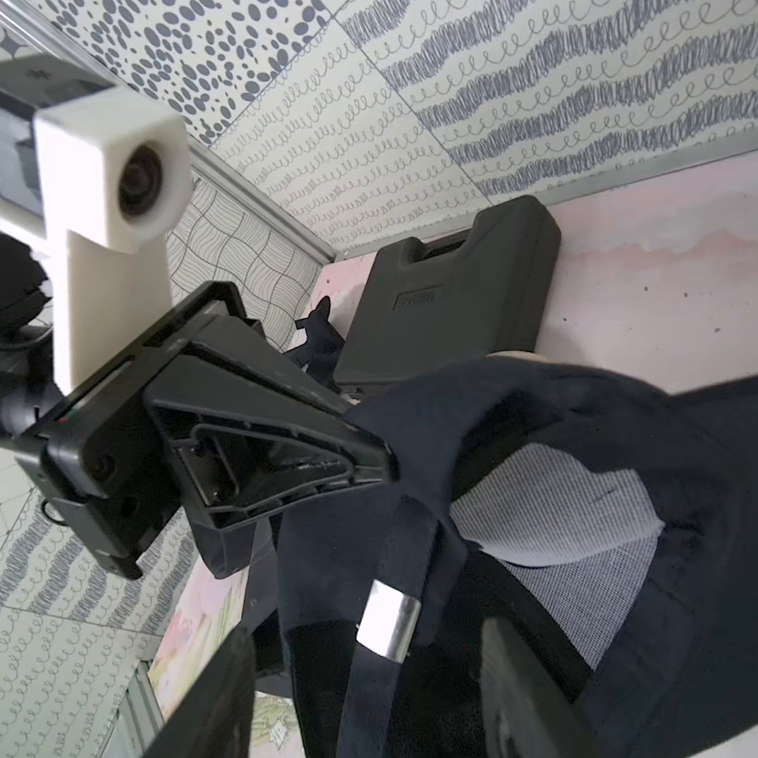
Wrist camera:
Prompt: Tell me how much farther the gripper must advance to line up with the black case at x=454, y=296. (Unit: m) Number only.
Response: 0.384

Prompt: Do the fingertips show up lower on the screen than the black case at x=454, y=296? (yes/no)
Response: yes

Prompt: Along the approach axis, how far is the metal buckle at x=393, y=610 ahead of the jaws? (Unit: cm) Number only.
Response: 4.3

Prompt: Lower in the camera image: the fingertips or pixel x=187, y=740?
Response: pixel x=187, y=740

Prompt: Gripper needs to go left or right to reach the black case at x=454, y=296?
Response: right

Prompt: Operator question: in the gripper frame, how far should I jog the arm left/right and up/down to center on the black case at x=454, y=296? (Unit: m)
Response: right 0.087 and down 0.050

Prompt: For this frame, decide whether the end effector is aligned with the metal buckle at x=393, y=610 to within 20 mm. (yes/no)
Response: no

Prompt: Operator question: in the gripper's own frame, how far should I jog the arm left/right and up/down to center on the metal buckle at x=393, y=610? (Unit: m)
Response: right 0.009 and down 0.043

